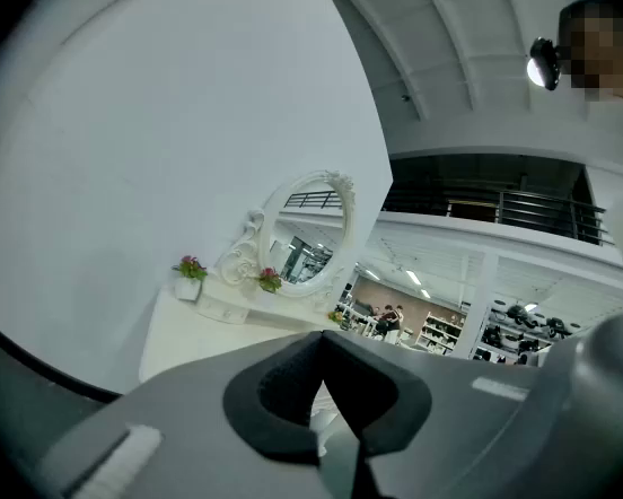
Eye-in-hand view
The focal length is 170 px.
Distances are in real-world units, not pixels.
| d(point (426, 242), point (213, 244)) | 3326 mm |
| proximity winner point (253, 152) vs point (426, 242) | point (253, 152) |
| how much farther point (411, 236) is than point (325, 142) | 2163 mm |
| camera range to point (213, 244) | 598 mm |
